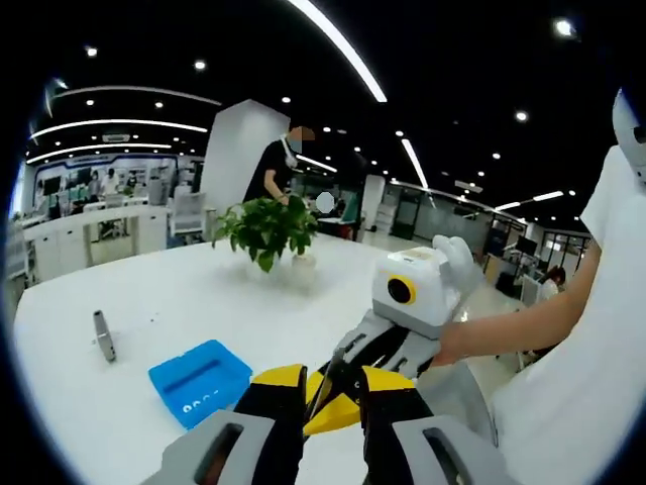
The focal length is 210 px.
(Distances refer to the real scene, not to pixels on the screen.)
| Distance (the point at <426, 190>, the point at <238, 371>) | 5.88 metres |
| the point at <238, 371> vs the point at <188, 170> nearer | the point at <238, 371> |
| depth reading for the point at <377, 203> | 5.51 metres |
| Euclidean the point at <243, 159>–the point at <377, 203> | 3.83 metres |
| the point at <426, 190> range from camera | 5.12 metres |
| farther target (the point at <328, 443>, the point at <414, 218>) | the point at <414, 218> |
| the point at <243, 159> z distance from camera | 2.55 metres |
